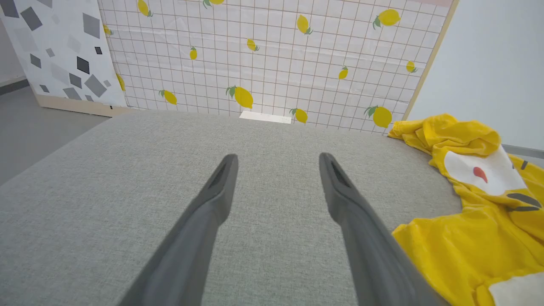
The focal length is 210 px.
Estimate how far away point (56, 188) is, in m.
0.22
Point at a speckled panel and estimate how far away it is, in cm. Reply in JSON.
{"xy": [59, 51], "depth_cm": 84.8}
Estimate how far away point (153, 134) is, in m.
0.32
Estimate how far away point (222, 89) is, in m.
0.87
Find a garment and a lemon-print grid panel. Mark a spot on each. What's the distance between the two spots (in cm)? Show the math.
Garment: pixel (467, 238), depth ~ 17.0 cm
Lemon-print grid panel: pixel (272, 55), depth ~ 77.3 cm
Gap across the image ~ 44.9 cm
Depth gap = 77.3 - 17.0 = 60.3 cm
Distance = sqrt(gap across the image**2 + depth gap**2) = sqrt(44.9**2 + 60.3**2) = 75.2 cm
